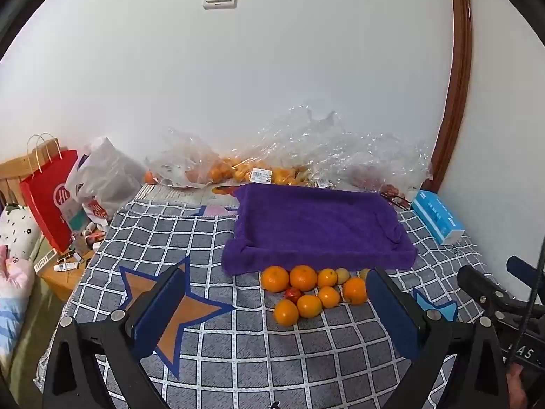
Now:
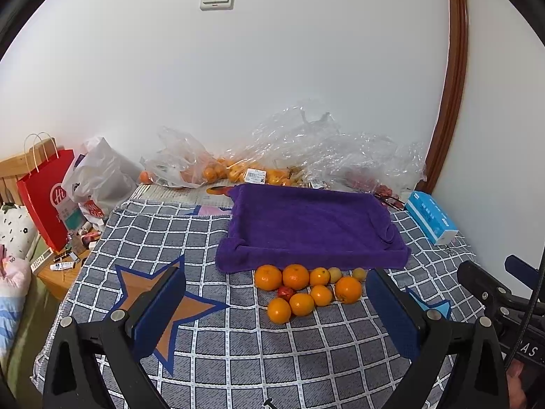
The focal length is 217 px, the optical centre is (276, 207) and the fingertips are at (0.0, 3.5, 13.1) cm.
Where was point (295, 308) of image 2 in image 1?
[302, 310]
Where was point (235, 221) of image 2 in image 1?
[241, 222]
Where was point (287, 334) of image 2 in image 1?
[295, 336]
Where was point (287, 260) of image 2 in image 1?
[295, 261]
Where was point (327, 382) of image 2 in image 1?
[334, 384]
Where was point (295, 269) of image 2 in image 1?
[303, 270]
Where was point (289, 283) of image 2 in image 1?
[296, 285]
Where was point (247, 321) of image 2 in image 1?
[254, 323]
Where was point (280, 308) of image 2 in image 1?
[288, 310]
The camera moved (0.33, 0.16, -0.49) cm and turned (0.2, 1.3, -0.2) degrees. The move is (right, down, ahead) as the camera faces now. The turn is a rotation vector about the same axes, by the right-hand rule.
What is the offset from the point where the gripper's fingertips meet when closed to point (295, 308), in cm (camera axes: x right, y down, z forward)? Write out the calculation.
In image 1: (302, 310)
Lens distortion: small
Corrected for the turn = (302, 310) rotated by (-0.2, -1.3, 0.2) degrees = (297, 311)
Disparity in y = 311 − 308 = 3 px, too small to triangulate
Depth ≈ 26.9 cm
Right of the camera ≈ 2.5 cm
Down from the camera ≈ 13.7 cm
Offset = (right, down, depth) − fingertips = (2.5, 13.7, 26.9) − (0.0, 3.5, 13.1) = (2.5, 10.2, 13.8) cm
Would the fingertips close on that exact spot? no
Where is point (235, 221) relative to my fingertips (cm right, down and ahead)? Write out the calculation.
In image 1: (241, 222)
Lens distortion: small
Corrected for the turn = (241, 222) rotated by (-0.2, -1.3, 0.2) degrees = (236, 223)
Disparity in y = 223 − 221 = 2 px, too small to triangulate
Depth ≈ 37.6 cm
Right of the camera ≈ -7.3 cm
Down from the camera ≈ 2.6 cm
Offset = (right, down, depth) − fingertips = (-7.3, 2.6, 37.6) − (0.0, 3.5, 13.1) = (-7.3, -0.9, 24.5) cm
Would the fingertips close on that exact spot? no
